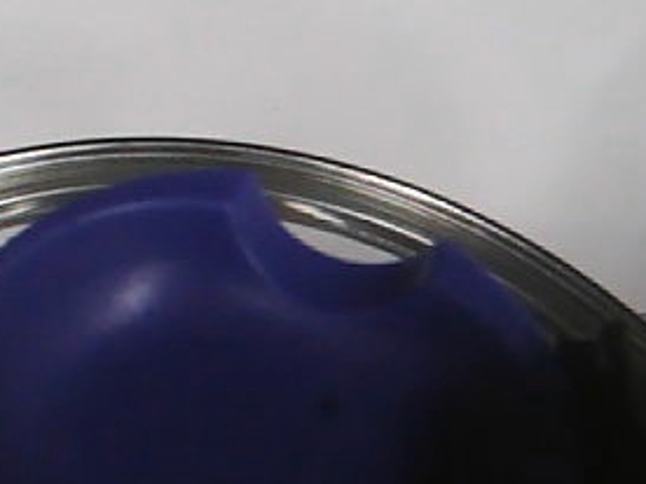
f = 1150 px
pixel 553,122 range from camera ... 42 cm
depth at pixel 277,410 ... 10 cm
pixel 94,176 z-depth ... 19 cm
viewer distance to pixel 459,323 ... 11 cm
